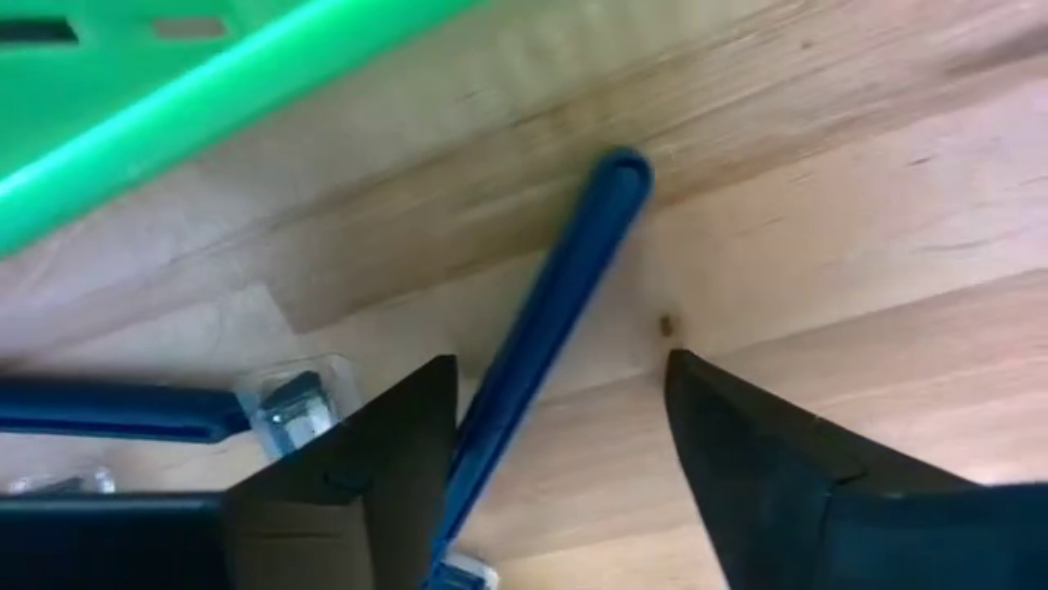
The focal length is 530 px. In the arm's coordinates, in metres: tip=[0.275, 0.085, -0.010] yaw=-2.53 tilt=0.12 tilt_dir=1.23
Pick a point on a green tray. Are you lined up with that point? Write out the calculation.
Green tray: at (136, 76)
Where the gripper would land: (575, 376)
Gap right in the image ≈ -0.078 m
Gap up in the image ≈ 0.058 m
Image right, in the arm's axes = (cos(yaw), sin(yaw)) = (cos(-2.53), sin(-2.53)) = (-0.819, -0.574)
Image up, in the arm's axes = (-sin(yaw), cos(yaw)) = (0.574, -0.819)
Move = gap right × image right + gap up × image up = -0.078 × (-0.819, -0.574) + 0.058 × (0.574, -0.819) = (0.097, -0.003) m
Target = tip + move = (0.275, 0.085) + (0.097, -0.003) = (0.372, 0.082) m
Distance to move = √(0.097² + (-0.003)²) = 0.097 m
Lined up (within 0.02 m)? 0.097 ≥ 0.02, so no
